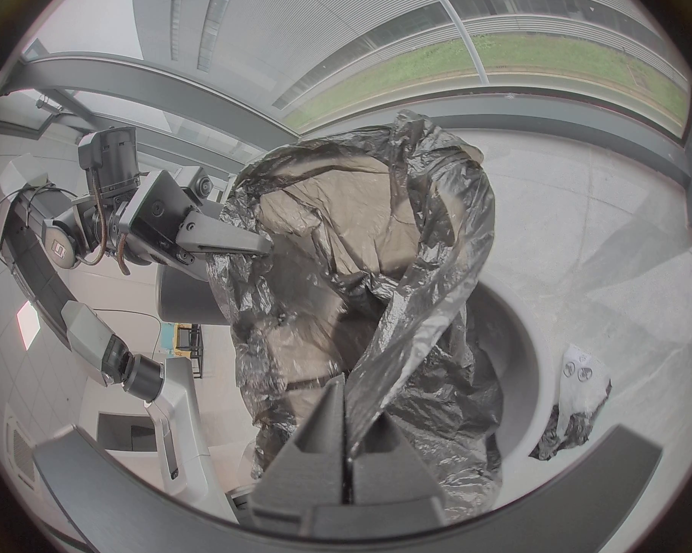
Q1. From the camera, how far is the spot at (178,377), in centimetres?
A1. 28.5

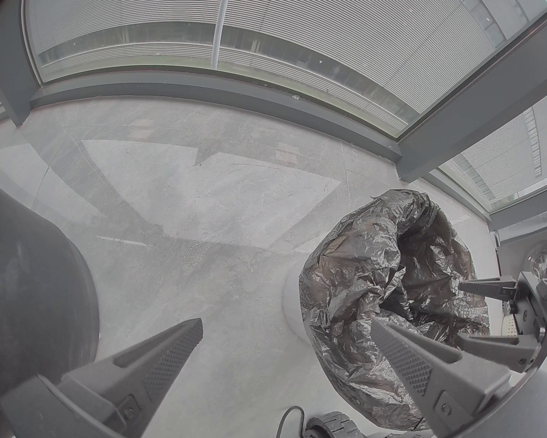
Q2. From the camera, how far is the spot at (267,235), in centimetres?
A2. 35.0

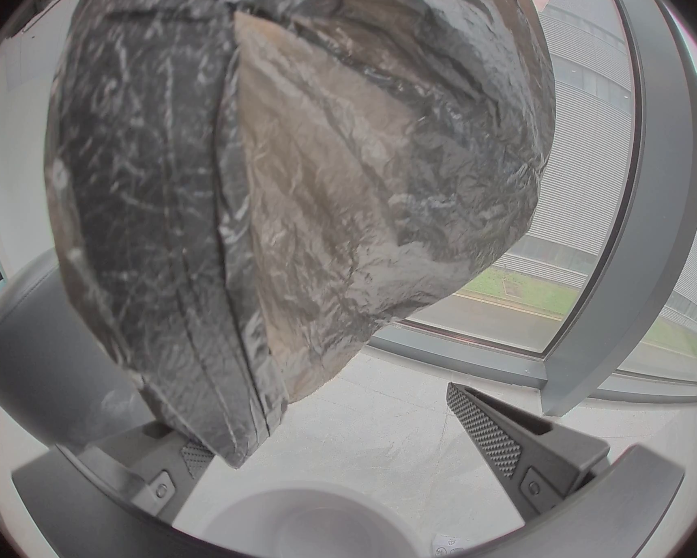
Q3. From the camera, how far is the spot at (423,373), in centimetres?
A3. 50.7

